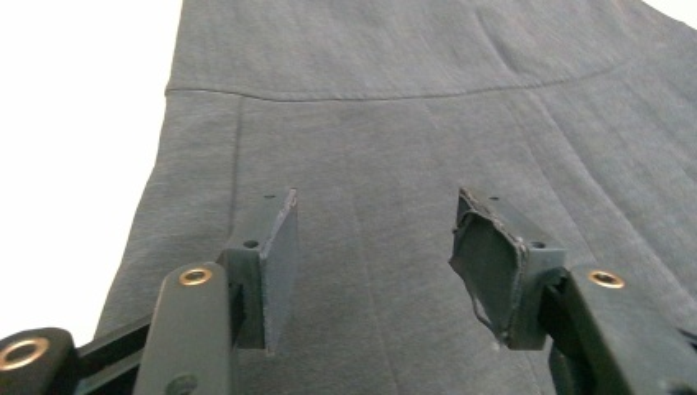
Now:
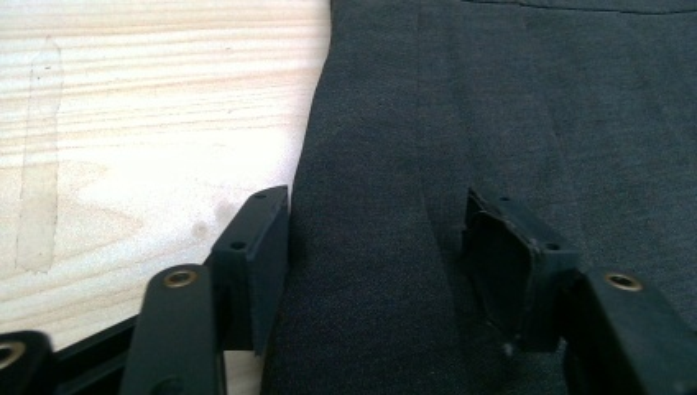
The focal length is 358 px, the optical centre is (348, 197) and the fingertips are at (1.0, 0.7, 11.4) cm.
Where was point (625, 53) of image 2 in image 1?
[424, 137]
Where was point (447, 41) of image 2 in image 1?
[267, 144]
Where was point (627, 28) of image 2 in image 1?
[427, 113]
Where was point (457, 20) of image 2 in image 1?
[277, 122]
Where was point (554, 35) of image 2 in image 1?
[365, 126]
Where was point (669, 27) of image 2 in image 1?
[465, 107]
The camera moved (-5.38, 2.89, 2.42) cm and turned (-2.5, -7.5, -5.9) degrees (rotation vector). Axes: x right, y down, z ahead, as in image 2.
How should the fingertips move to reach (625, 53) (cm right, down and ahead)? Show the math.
Match in image 1: (424, 137)
Lens distortion: small
With the camera's turn undone = (424, 137) rotated by (2.5, 7.5, 5.9) degrees = (482, 129)
Parallax in x = 482 - 625 = -143 px
Pixels from centre = 482 - 348 = 134 px
Depth = (focal length * move right - pixels from centre * move ahead) / parallax = (358 * (-5.38) - 134 * 2.42) / (-143) = (-1926.04 - 324.28) / (-143) = -2250.32 / (-143) = 15.7 cm
Right of the camera ≈ 12.3 cm
Down from the camera ≈ -6.4 cm
Offset = (right, down, depth) - fingertips = (12.3, -6.4, 15.7) - (1.0, 0.7, 11.4) = (11.3, -7.1, 4.3) cm
Between the fingers? no
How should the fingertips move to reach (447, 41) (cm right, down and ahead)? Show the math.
Match in image 1: (267, 144)
Lens distortion: small
With the camera's turn undone = (267, 144) rotated by (2.5, 7.5, 5.9) degrees = (321, 124)
Parallax in x = 321 - 447 = -126 px
Pixels from centre = 321 - 348 = -27 px
Depth = (focal length * move right - pixels from centre * move ahead) / parallax = (358 * (-5.38) - (-27) * 2.42) / (-126) = (-1926.04 - (-65.34)) / (-126) = -1860.7 / (-126) = 14.8 cm
Right of the camera = (x - centre x) * depth / focal length = (447 - 348) * 14.8 / 358 = 4.1 cm
Down from the camera = (y - centre y) * depth / focal length = (41 - 197) * 14.8 / 358 = -6.4 cm
Offset = (right, down, depth) - fingertips = (4.1, -6.4, 14.8) - (1.0, 0.7, 11.4) = (3.1, -7.1, 3.4) cm
Between the fingers? no
